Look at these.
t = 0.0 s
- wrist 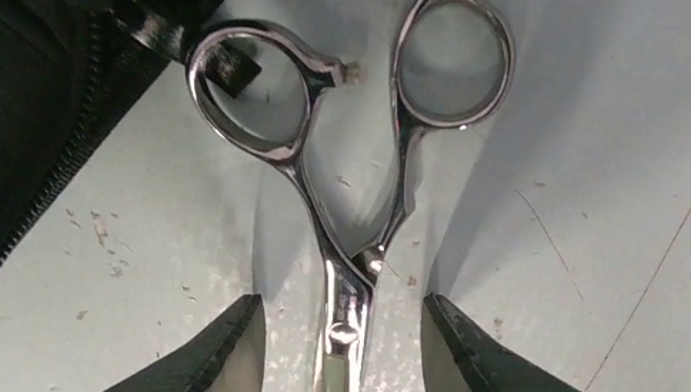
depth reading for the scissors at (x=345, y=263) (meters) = 0.14
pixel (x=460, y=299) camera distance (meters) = 0.15
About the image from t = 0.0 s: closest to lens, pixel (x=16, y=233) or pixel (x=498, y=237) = pixel (x=16, y=233)
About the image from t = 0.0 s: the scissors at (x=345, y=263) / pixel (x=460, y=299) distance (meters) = 0.03
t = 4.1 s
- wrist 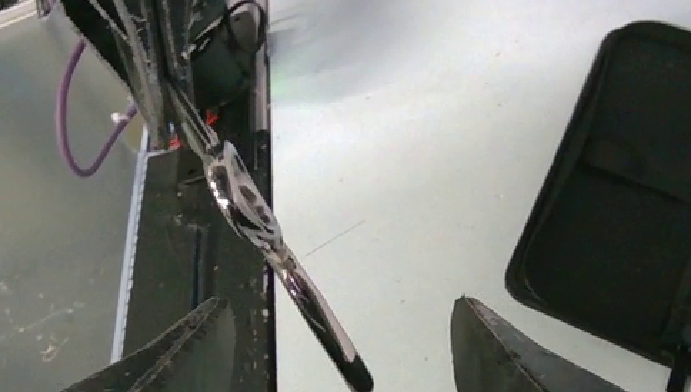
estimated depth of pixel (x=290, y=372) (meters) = 0.41
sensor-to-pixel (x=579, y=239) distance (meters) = 0.36
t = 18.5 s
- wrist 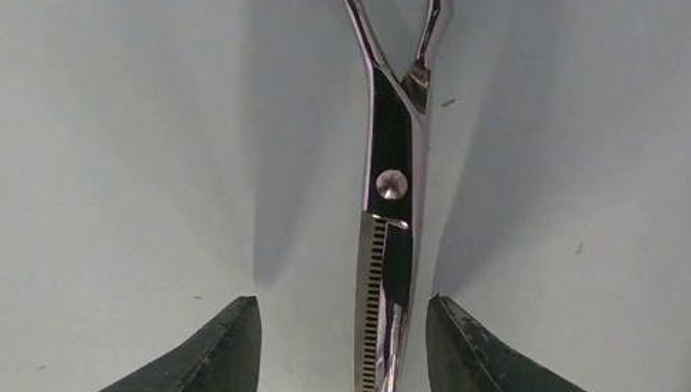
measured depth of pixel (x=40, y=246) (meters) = 0.15
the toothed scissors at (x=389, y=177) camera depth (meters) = 0.14
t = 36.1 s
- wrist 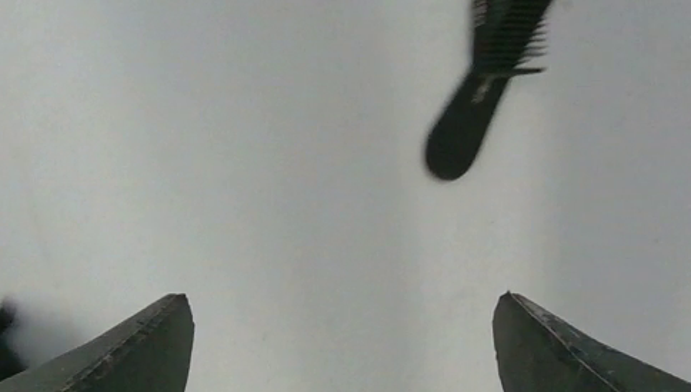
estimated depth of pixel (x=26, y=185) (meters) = 0.27
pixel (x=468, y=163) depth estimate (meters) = 0.26
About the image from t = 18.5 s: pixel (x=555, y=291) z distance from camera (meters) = 0.15
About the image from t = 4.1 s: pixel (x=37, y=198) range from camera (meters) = 0.59
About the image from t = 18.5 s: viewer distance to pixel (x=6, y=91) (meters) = 0.14
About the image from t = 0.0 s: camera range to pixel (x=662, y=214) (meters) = 0.13
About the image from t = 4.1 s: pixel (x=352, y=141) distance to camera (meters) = 0.50
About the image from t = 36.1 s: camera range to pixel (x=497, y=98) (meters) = 0.25
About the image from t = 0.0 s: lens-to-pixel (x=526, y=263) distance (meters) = 0.14
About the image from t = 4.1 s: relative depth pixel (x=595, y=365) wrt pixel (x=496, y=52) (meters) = -0.16
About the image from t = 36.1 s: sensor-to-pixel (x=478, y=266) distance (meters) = 0.26
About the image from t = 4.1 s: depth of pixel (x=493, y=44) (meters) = 0.51
